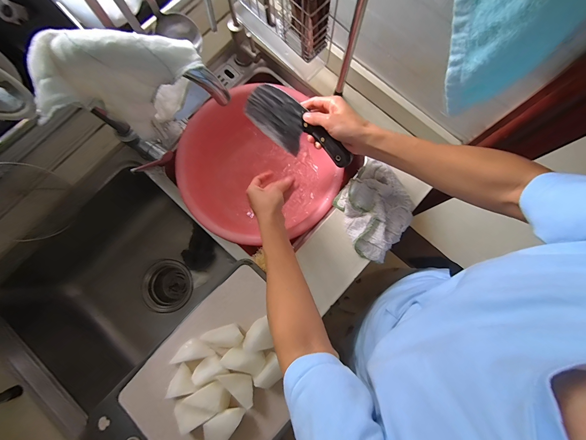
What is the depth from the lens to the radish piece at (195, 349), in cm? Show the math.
Edges: (169, 361), (215, 352)
Actual size across the view ≈ 8.2 cm
Size in pixels = √((215 − 169)² + (361 − 352)²) = 47 px
Focal length ≈ 270 px
Depth = focal length × actual size ÷ size in pixels = 270 × 8.2 ÷ 47 = 47.1 cm
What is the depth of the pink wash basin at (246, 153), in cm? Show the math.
Edges: (193, 115), (309, 230)
Actual size across the view ≈ 37.7 cm
Size in pixels = √((309 − 193)² + (230 − 115)²) = 163 px
Depth = focal length × actual size ÷ size in pixels = 270 × 37.7 ÷ 163 = 62.4 cm
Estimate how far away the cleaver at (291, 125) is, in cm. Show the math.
Edges: (252, 91), (344, 167)
Actual size across the view ≈ 21.3 cm
Size in pixels = √((344 − 252)² + (167 − 91)²) = 119 px
Depth = focal length × actual size ÷ size in pixels = 270 × 21.3 ÷ 119 = 48.3 cm
